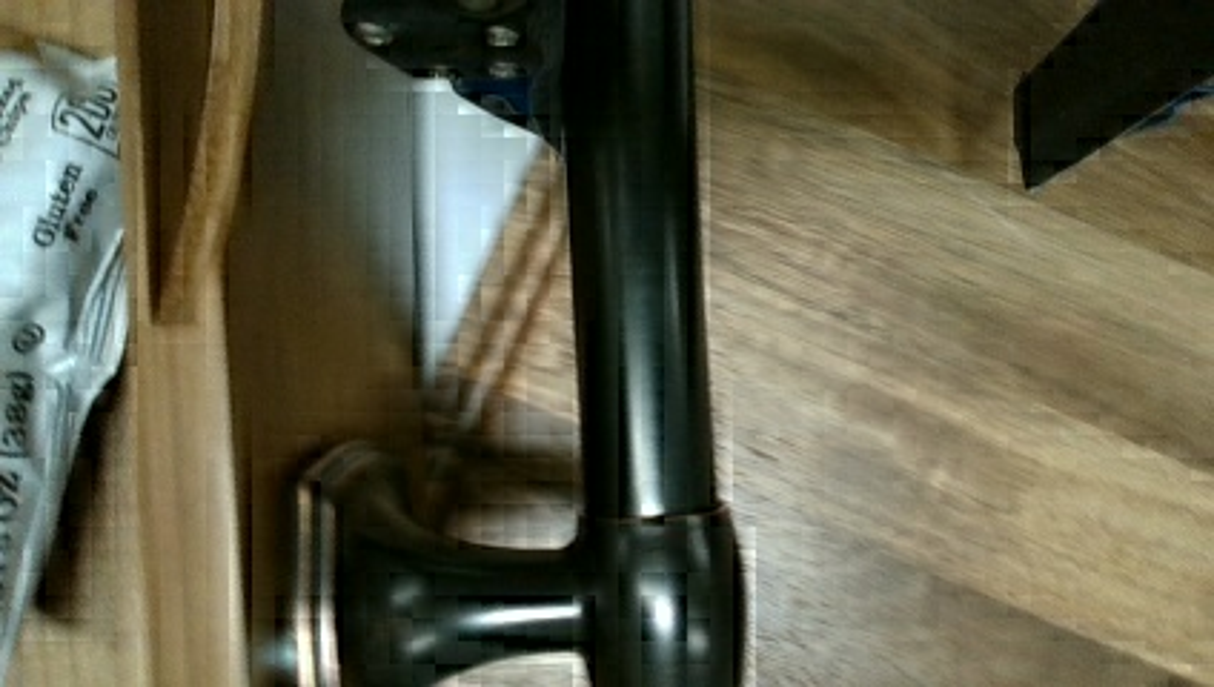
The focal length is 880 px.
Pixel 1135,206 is 0.0 centimeters above the floor.
